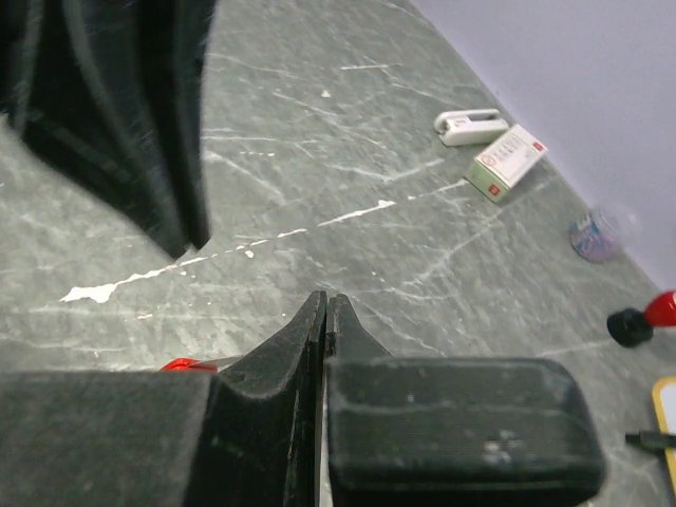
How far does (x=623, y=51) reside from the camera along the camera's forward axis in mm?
499

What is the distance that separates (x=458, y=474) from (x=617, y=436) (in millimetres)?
473

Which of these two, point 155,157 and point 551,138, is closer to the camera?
point 155,157

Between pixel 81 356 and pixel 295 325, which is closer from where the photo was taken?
pixel 295 325

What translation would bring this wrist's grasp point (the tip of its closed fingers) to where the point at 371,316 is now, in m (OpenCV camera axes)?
(0.027, 0.044, 0.238)

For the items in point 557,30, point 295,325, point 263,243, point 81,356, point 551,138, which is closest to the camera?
point 295,325

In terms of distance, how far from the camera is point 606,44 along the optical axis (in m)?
0.513

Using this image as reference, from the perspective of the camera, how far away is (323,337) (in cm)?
10.2

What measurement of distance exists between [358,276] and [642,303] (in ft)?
1.184

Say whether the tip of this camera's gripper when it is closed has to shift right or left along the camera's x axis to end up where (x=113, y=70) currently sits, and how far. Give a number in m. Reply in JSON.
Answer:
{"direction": "left", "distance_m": 0.077}

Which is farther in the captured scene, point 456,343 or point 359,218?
point 359,218

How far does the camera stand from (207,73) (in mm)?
494

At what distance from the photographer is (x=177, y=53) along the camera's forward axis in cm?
16.0

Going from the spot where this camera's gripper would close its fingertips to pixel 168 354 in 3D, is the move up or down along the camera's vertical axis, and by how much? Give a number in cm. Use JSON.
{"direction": "down", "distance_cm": 6.4}

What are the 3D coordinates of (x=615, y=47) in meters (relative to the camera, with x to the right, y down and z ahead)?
(0.332, -0.251, 0.506)

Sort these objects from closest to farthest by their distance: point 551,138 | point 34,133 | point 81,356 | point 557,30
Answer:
1. point 34,133
2. point 81,356
3. point 557,30
4. point 551,138

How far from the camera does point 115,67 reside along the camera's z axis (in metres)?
0.142

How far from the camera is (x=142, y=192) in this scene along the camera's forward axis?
6.77 inches

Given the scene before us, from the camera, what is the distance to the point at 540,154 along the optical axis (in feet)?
1.738

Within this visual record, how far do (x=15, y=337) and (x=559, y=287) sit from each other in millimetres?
515

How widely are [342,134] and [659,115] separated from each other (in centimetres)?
37.8

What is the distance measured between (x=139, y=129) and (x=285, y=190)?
0.913 feet

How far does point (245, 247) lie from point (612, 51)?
505mm

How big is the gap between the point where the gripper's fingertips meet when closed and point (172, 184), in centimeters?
9.6

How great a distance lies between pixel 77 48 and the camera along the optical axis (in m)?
0.132

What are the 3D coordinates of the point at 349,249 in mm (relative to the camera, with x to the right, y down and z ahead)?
(3, -1, 419)

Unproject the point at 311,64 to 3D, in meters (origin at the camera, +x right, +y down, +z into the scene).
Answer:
(-0.047, -0.250, 0.557)
